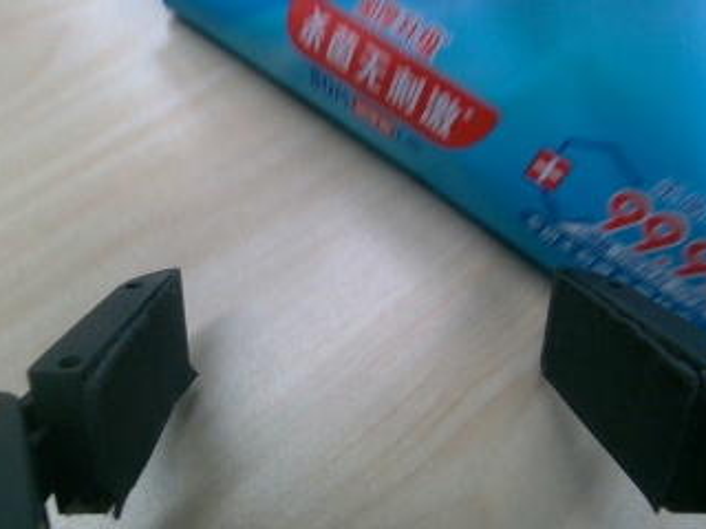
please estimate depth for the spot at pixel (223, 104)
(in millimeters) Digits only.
166
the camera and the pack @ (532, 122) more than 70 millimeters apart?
yes
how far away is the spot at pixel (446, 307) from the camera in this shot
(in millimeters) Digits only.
141
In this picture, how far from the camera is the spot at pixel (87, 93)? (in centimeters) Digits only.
16.2
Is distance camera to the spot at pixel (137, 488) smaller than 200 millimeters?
yes
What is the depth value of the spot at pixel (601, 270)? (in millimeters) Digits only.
134
